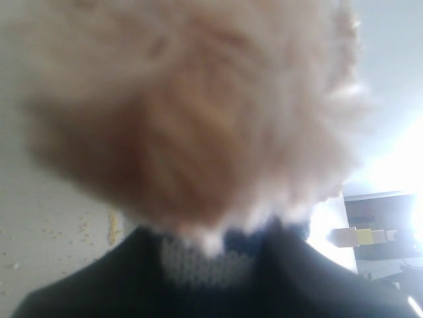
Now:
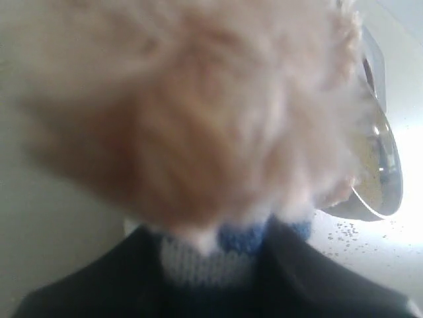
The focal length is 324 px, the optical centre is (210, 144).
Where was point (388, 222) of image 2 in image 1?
hidden
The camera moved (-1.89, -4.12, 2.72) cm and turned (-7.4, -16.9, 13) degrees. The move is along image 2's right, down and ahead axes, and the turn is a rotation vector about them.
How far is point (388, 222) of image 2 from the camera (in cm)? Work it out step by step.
Same point in image 1: hidden, so can't triangulate
Depth: about 39.9 cm
